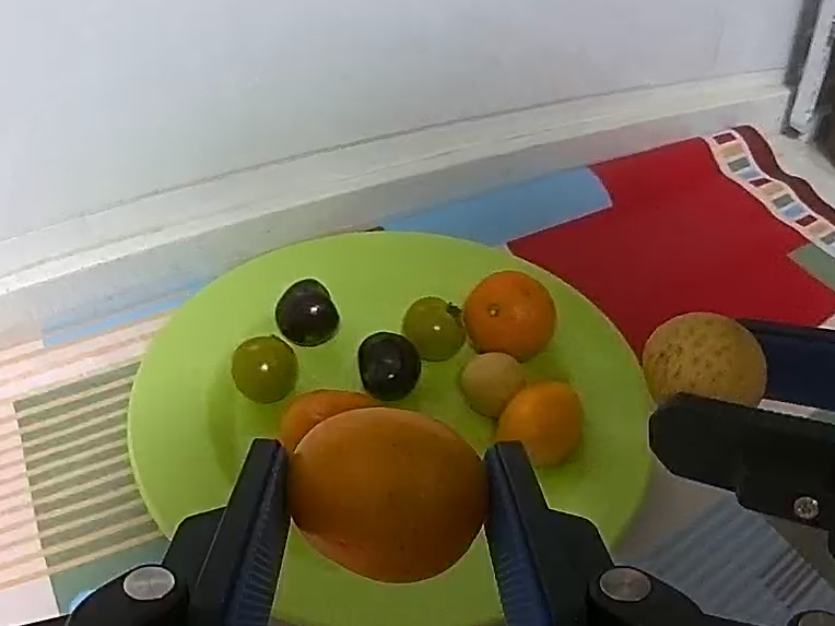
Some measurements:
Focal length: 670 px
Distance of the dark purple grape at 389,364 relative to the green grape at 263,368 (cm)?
5.2 centimeters
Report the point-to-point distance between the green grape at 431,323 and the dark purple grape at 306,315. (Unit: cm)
5.6 centimeters
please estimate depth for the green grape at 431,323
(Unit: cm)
29.3 centimeters
